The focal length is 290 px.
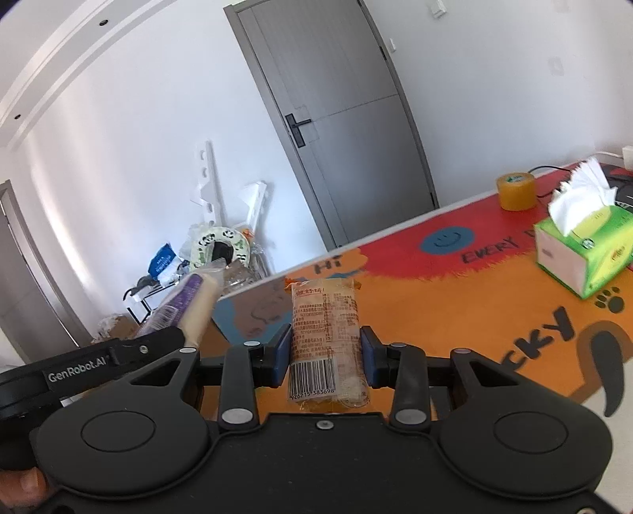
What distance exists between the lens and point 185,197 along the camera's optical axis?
1.835m

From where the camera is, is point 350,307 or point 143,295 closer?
point 350,307

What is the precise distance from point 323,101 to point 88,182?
187.0 centimetres

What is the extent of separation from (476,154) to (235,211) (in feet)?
4.868

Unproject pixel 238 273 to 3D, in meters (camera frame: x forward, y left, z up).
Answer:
(1.733, 0.517, -0.073)

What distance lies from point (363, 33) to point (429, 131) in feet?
2.612

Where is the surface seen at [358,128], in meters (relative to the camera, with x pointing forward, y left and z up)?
(1.760, -0.214, 0.851)

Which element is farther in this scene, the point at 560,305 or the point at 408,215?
the point at 408,215

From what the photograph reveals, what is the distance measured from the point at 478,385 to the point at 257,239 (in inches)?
78.08

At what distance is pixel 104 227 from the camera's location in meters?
1.854

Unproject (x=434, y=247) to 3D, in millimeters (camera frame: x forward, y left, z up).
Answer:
(457, -177, 22)

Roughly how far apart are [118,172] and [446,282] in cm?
223.4

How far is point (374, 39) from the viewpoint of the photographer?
4.961 ft

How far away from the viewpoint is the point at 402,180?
6.304 ft

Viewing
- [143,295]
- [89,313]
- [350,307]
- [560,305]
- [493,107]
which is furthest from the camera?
[89,313]

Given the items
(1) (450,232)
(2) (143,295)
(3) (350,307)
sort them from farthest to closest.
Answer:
(2) (143,295), (1) (450,232), (3) (350,307)

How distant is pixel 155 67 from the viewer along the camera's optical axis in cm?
144.5

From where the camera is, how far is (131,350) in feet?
0.428

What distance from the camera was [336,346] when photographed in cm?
12.4

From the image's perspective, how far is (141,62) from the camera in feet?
4.622

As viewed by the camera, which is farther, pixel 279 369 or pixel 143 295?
pixel 143 295

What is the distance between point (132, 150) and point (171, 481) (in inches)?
88.53

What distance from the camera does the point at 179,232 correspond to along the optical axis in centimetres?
193.0
